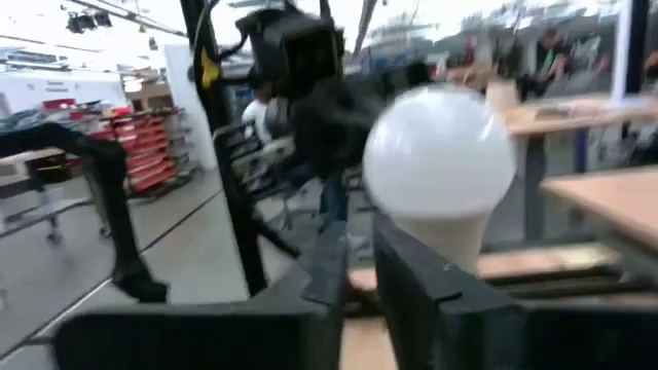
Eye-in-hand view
Along the gripper's forward direction, how far do the fingertips have left to the bulb at (439, 154)? Answer in a sentence.
Answer:
Depth-wise, along the approach, the bulb at (439, 154) lies in front of the fingers by 13 millimetres.
what sideways move puts the gripper in line with the bulb at (439, 154)? Answer in a sentence.
Answer:
Laterally, the bulb at (439, 154) lies away from the gripper tips by 28 millimetres to the right.
In the end effector frame, what up/down move lines me up with the bulb at (439, 154)? Answer in a sentence.
Answer:
Relative to where the jaws point in the wrist view, the bulb at (439, 154) is 24 millimetres up.
